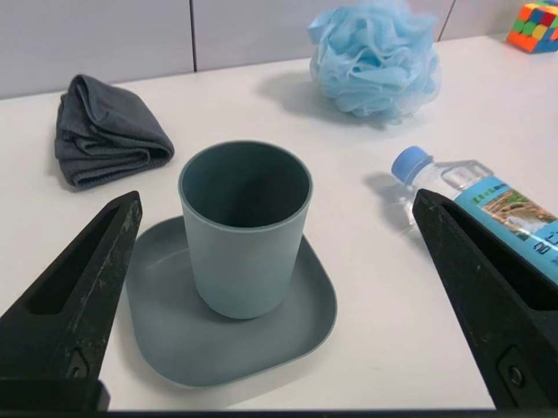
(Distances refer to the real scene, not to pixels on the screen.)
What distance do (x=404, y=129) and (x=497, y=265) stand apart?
0.370m

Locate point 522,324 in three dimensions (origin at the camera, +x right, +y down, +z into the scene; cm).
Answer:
(4.8, 2.3, 7.9)

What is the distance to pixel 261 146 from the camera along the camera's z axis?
8.80 inches

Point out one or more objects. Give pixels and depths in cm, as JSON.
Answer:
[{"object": "blue-green plastic cup", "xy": [246, 261], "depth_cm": 19.5}, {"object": "grey-blue plastic dish", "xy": [234, 366], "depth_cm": 23.3}]

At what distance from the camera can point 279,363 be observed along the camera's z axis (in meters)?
0.238

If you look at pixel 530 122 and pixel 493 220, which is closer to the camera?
pixel 493 220

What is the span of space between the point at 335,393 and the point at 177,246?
15.1 cm

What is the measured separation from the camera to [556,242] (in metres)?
0.259

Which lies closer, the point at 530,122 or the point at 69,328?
the point at 69,328

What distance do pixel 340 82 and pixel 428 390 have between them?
29.9 centimetres

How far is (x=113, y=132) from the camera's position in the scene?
0.320 meters

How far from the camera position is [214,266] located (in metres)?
0.205

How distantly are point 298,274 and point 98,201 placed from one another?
7.39 inches

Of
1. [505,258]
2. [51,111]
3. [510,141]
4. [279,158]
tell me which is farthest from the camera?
[510,141]

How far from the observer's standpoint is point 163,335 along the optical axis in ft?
0.788

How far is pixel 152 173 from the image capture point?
352mm

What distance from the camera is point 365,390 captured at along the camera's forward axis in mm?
234

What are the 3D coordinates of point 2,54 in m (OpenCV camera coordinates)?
(-0.310, -0.174, 0.390)
